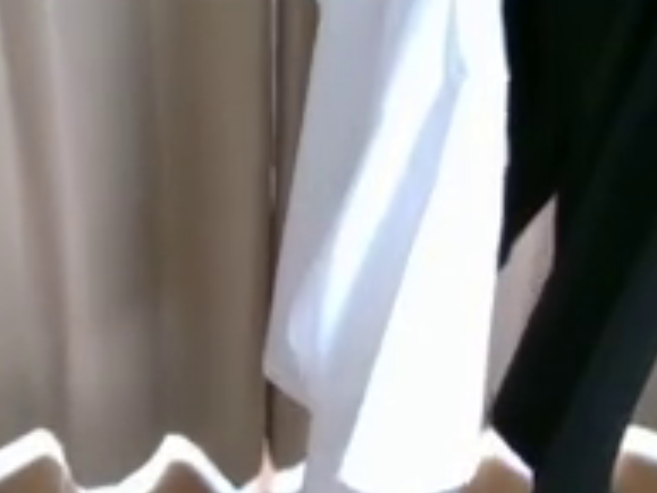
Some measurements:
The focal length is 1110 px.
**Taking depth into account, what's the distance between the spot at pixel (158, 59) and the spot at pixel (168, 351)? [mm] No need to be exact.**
414

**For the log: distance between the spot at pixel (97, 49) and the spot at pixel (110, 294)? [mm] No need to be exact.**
309

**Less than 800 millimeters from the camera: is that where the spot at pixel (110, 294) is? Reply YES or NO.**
NO.

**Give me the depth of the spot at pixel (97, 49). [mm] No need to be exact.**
1002

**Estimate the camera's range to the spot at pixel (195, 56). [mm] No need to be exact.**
1017

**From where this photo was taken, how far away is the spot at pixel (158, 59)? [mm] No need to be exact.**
1021

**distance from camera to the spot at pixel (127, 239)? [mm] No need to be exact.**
1169

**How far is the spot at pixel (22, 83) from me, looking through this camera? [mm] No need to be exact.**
1028

